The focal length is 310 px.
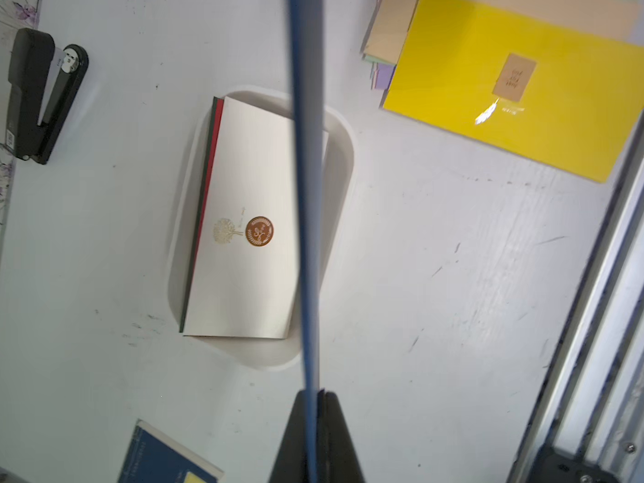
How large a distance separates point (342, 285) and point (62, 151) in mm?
410

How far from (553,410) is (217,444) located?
1.262 ft

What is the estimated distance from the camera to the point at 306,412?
0.273 feet

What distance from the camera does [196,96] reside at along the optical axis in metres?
0.368

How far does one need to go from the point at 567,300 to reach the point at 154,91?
51.0 cm

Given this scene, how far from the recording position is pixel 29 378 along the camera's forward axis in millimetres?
456

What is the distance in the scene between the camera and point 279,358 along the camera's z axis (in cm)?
31.4

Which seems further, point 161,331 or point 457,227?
point 161,331

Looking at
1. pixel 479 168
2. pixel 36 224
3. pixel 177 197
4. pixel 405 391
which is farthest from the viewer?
pixel 36 224

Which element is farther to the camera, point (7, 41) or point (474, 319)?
point (7, 41)

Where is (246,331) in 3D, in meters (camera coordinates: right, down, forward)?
(-0.078, 0.086, 0.321)

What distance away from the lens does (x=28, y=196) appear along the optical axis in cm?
43.2

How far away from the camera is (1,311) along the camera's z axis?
1.507 feet

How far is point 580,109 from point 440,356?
265mm

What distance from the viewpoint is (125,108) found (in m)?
0.389

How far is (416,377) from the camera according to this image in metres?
0.342

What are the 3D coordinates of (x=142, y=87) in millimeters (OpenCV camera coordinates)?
(-224, -180, 382)

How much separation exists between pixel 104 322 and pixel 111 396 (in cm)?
9.6

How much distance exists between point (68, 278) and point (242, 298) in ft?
0.950

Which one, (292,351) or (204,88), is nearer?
(292,351)

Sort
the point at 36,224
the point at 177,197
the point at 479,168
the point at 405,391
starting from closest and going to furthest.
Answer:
the point at 479,168 → the point at 405,391 → the point at 177,197 → the point at 36,224

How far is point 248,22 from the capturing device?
34.7 centimetres

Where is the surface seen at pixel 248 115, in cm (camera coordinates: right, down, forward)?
(-6.9, -11.1, 28.7)
